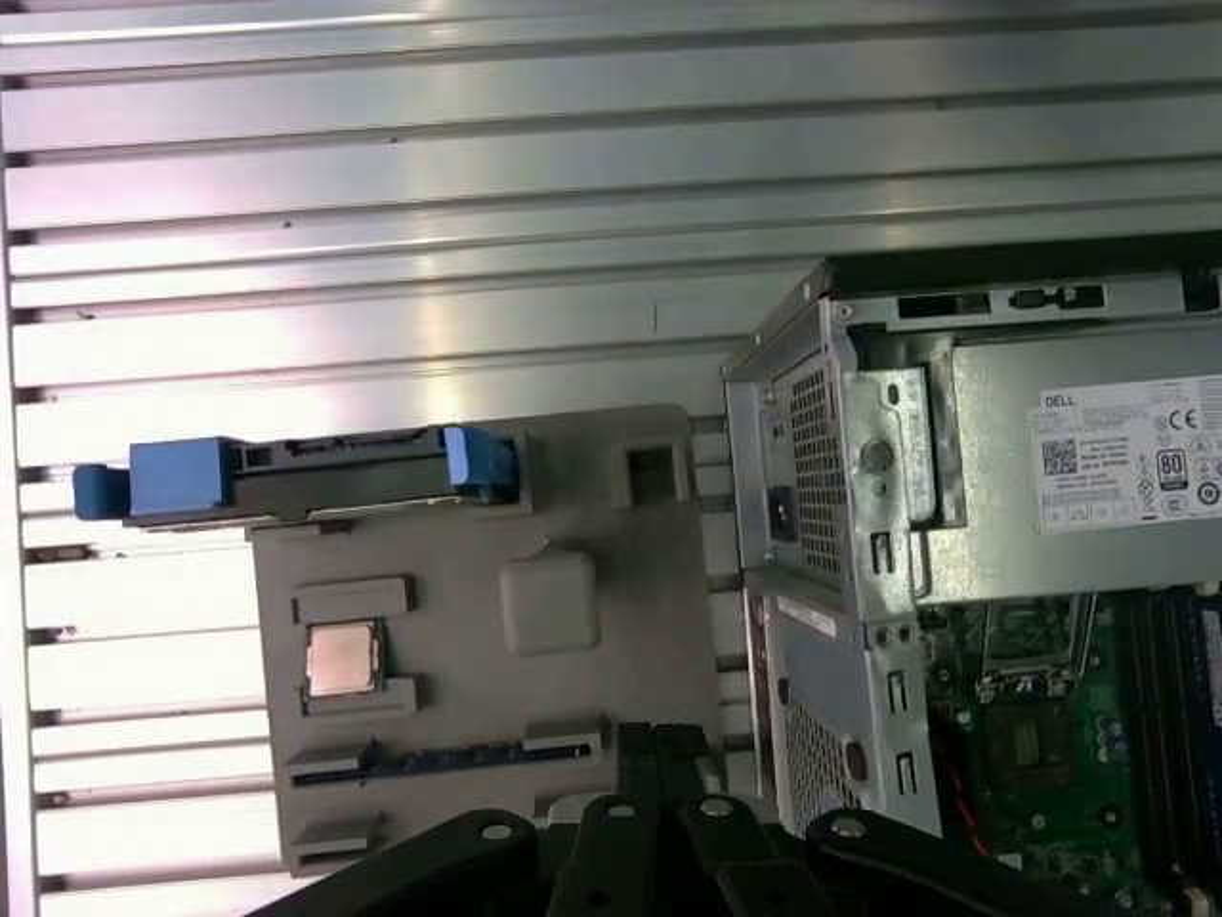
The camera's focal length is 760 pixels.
Sliding the processor chip over to the disk would move it in the image in this vertical direction: up.
the depth move for the disk to reach the processor chip, relative to the camera, is farther
